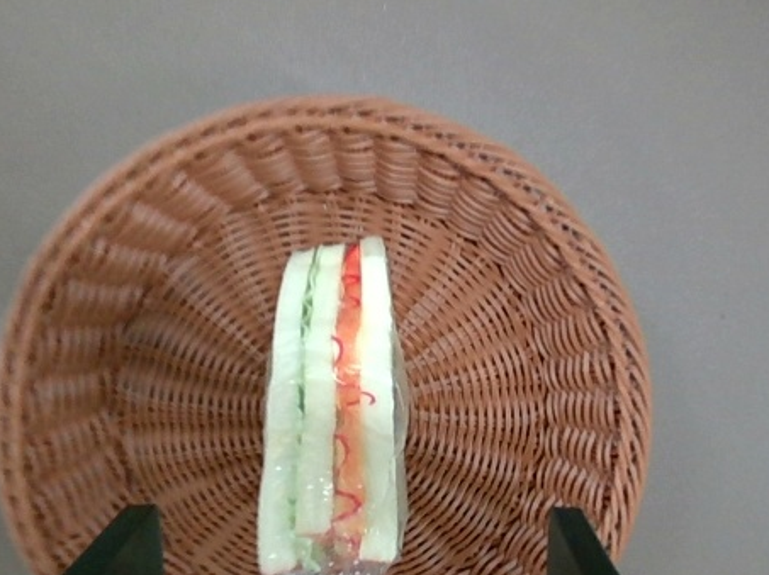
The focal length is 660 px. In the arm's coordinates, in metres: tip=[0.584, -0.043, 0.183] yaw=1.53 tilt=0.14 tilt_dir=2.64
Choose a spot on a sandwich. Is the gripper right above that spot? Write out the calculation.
Sandwich: at (331, 416)
Going straight down, the gripper lands at: (361, 444)
Error right in the picture: about -0.010 m
Error up in the picture: about 0.010 m
Picture right, in the arm's axes = (cos(yaw), sin(yaw)) = (cos(1.53), sin(1.53)) = (0.041, 0.999)
Picture up, in the arm's axes = (-sin(yaw), cos(yaw)) = (-0.999, 0.041)
Move = error right * picture right + error up * picture up = -0.010 * (0.041, 0.999) + 0.010 * (-0.999, 0.041) = (-0.010, -0.010) m
Target = tip + move = (0.584, -0.043) + (-0.010, -0.010) = (0.574, -0.053) m
Distance to move = sqrt((-0.010)^2 + (-0.010)^2) = 0.014 m
Lined up (within 0.02 m)? 0.014 < 0.02, so yes
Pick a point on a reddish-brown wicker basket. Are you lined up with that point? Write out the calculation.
Reddish-brown wicker basket: at (117, 384)
Going straight down, the gripper lands at: (361, 444)
Error right in the picture: about -0.121 m
Error up in the picture: about 0.009 m
Picture right, in the arm's axes = (cos(yaw), sin(yaw)) = (cos(1.53), sin(1.53)) = (0.041, 0.999)
Picture up, in the arm's axes = (-sin(yaw), cos(yaw)) = (-0.999, 0.041)
Move = error right * picture right + error up * picture up = -0.121 * (0.041, 0.999) + 0.009 * (-0.999, 0.041) = (-0.014, -0.121) m
Target = tip + move = (0.584, -0.043) + (-0.014, -0.121) = (0.570, -0.164) m
Distance to move = sqrt((-0.014)^2 + (-0.121)^2) = 0.122 m
Lined up (within 0.02 m)? 0.122 >= 0.02, so no
